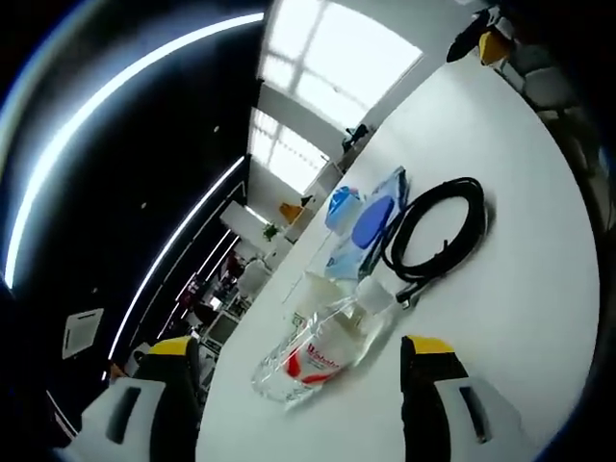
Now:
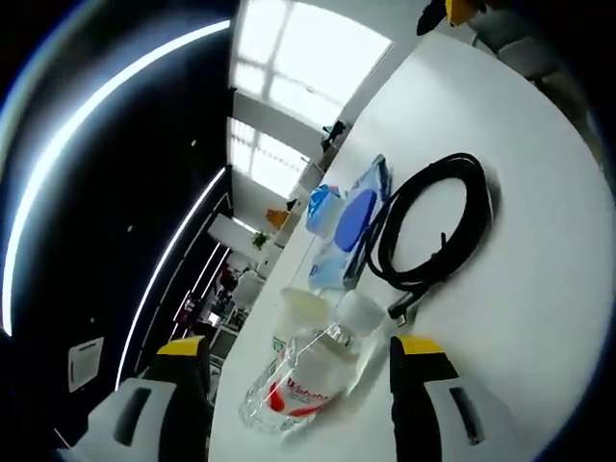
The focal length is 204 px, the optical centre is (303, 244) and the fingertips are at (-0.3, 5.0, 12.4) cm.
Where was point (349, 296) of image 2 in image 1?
[366, 280]
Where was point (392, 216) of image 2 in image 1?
[406, 221]
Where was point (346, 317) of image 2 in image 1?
[363, 296]
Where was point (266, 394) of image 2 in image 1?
[284, 358]
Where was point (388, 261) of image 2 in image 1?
[398, 257]
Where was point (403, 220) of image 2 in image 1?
[415, 226]
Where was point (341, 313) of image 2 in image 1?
[358, 292]
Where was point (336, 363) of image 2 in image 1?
[347, 339]
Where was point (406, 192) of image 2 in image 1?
[420, 204]
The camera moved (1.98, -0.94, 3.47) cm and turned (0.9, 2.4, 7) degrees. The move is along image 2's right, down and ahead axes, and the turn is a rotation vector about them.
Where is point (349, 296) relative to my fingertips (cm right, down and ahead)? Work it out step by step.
Match in image 1: (366, 280)
Lens distortion: small
With the camera's turn undone = (366, 280) rotated by (-0.9, -2.4, -7) degrees = (361, 275)
Disparity in y = 275 - 296 = -21 px
Pixels from centre = 275 - 244 = 31 px
Depth = (focal length * move down - pixels from centre * move ahead) / disparity = (204 * (-0.94) - 31 * 3.47) / (-21) = (-191.76 - 107.57) / (-21) = -299.33 / (-21) = 14.3 cm
Right of the camera: about 3.3 cm
Down from the camera: about 3.8 cm
From the fingertips = (right, down, depth) - fingertips = (3.3, 3.8, 14.3) - (-0.3, 5.0, 12.4) = (3.6, -1.2, 1.9) cm
Between the fingers? no
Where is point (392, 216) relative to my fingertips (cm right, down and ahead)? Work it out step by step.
Match in image 1: (406, 221)
Lens distortion: small
With the camera's turn undone = (406, 221) rotated by (-0.9, -2.4, -7) degrees = (392, 213)
Disparity in y = 213 - 216 = -3 px, too small to triangulate
Estimated depth: about 20.7 cm
Right of the camera: about 9.7 cm
Down from the camera: about -3.1 cm
From the fingertips = (right, down, depth) - fingertips = (9.7, -3.1, 20.7) - (-0.3, 5.0, 12.4) = (10.0, -8.1, 8.3) cm
Between the fingers? no
